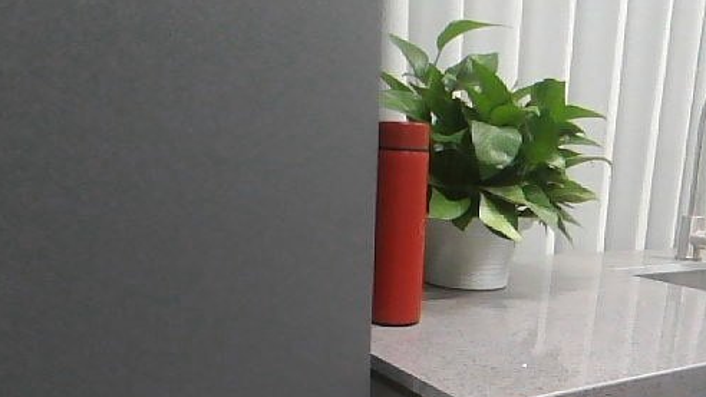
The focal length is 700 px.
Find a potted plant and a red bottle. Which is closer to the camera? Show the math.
Potted plant: pixel (485, 134), depth ≈ 96.1 cm
Red bottle: pixel (401, 221), depth ≈ 80.4 cm
Compare the depths: 80.4 < 96.1
Answer: red bottle
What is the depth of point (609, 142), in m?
1.559
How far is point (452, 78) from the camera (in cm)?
107.8
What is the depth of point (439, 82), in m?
1.091
